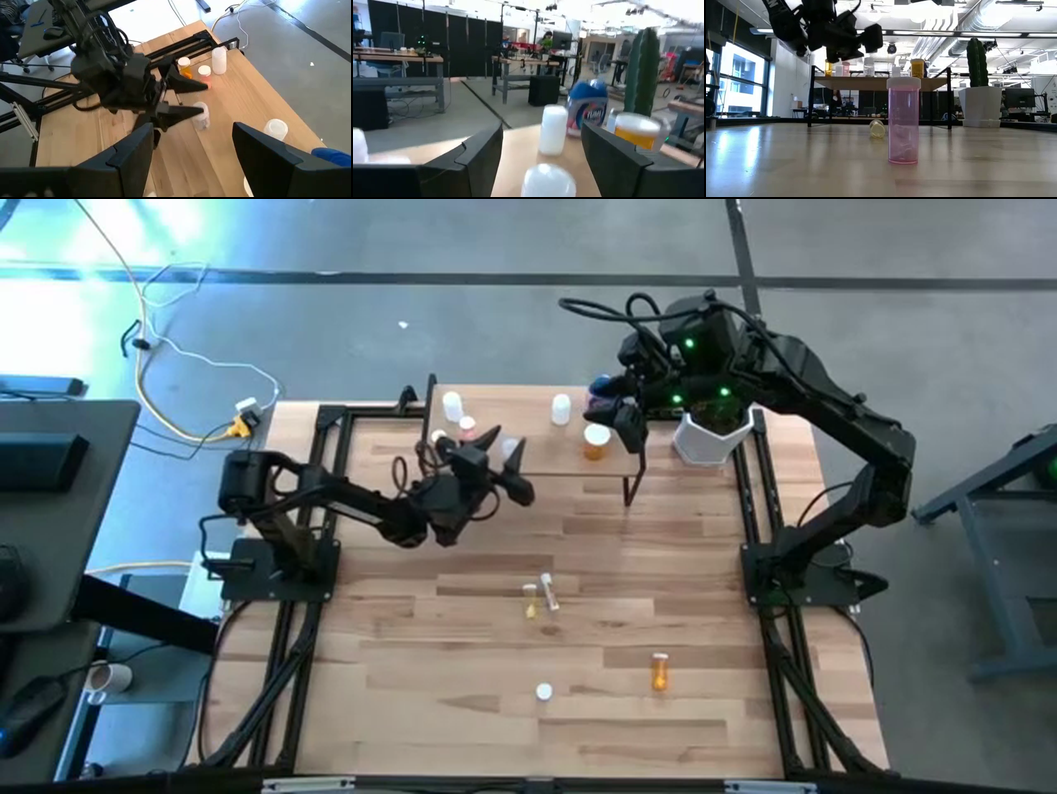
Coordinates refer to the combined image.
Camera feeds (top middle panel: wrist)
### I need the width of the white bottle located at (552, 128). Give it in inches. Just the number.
1.3

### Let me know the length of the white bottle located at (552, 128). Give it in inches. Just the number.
2.7

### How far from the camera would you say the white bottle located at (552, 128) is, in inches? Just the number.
8.9

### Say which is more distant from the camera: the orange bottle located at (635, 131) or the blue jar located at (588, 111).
blue jar

